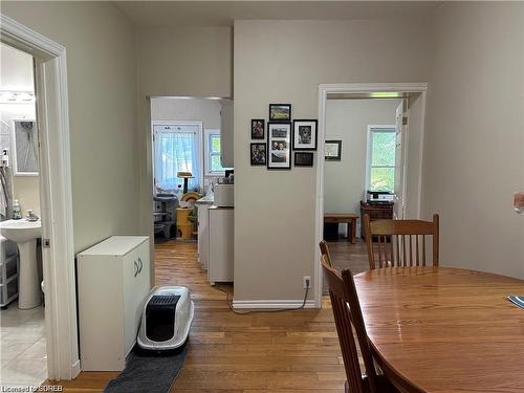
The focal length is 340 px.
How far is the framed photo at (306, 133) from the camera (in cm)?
316.4
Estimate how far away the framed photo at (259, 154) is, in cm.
318.2
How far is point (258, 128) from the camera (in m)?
3.16
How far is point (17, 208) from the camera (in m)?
3.38
